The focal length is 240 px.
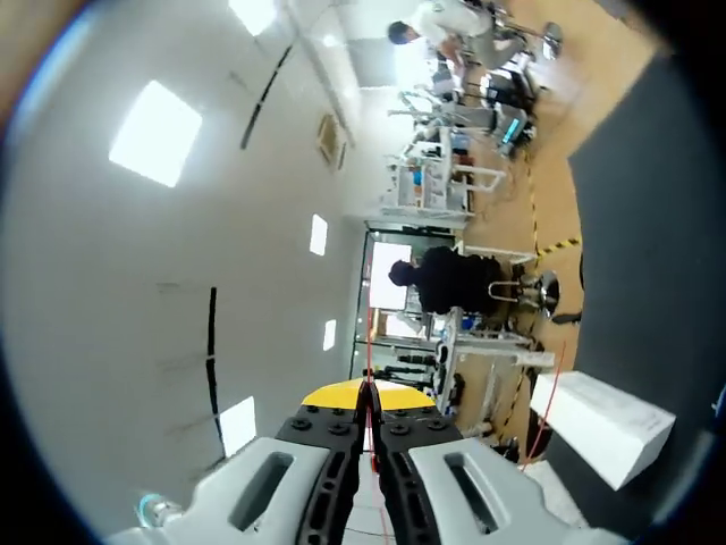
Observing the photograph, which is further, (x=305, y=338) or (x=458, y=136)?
(x=458, y=136)

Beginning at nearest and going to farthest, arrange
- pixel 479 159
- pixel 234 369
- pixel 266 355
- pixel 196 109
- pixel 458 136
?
pixel 196 109
pixel 234 369
pixel 266 355
pixel 479 159
pixel 458 136

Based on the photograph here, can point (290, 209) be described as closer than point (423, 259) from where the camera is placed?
No

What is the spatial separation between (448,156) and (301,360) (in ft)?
11.97

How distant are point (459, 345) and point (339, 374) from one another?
15.914 ft

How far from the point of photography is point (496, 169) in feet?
8.77

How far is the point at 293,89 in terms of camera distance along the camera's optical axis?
86.14 inches

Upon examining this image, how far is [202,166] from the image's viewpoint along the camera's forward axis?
1.32 metres

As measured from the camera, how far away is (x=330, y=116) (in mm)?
3425

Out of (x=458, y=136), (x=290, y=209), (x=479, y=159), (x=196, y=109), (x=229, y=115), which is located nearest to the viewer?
(x=196, y=109)

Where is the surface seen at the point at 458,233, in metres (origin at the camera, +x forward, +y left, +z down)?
(5.092, -2.027, -1.008)

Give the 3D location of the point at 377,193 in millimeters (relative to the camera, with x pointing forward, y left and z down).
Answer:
(4719, -163, -1734)

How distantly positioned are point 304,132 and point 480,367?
4047 mm

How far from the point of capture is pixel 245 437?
199.8 cm

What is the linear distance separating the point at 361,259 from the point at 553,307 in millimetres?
5120

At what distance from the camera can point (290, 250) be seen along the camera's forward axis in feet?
9.72

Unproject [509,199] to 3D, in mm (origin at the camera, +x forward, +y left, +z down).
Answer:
(2315, -1625, -908)

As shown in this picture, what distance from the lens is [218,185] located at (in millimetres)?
1550

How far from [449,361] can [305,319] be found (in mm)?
2546

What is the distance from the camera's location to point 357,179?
15.704 ft

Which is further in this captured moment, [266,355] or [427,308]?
[266,355]

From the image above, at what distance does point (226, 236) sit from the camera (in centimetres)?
176.5

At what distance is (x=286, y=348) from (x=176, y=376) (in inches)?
74.23
